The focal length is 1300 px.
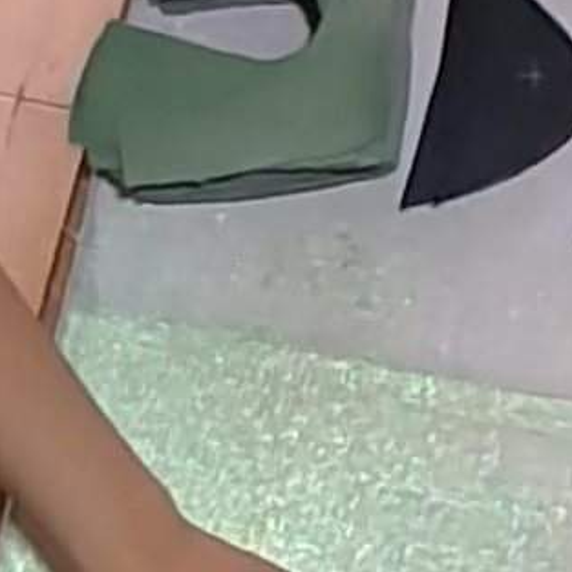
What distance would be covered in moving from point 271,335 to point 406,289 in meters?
0.065

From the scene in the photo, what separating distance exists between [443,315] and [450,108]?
0.326ft

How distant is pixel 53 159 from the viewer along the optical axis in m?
1.379

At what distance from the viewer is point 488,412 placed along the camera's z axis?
1.922 feet

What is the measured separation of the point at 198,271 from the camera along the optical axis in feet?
1.948

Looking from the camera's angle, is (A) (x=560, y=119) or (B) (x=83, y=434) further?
(A) (x=560, y=119)

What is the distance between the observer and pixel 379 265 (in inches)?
23.70

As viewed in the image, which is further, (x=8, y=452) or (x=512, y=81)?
(x=512, y=81)

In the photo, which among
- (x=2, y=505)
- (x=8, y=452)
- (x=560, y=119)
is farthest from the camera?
(x=560, y=119)

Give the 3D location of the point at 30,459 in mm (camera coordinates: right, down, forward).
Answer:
(-88, 60, 444)

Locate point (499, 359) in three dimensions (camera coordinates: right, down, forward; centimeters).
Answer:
(9.4, 3.2, 59.3)

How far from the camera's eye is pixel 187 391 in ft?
1.887

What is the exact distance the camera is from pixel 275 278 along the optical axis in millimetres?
595

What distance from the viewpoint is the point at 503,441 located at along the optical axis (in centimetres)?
58.3

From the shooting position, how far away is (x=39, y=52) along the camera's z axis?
1.397 meters

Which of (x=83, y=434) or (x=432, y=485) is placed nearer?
(x=83, y=434)

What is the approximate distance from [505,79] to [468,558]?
0.223 meters

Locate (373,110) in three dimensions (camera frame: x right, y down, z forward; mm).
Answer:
(39, -78, 582)

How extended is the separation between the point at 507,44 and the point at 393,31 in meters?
0.064

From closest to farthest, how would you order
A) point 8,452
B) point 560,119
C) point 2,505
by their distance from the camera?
point 8,452 < point 2,505 < point 560,119

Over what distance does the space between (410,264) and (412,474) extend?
9.6 centimetres

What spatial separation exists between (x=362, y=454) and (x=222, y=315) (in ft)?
0.285

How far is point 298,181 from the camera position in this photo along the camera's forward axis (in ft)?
1.933
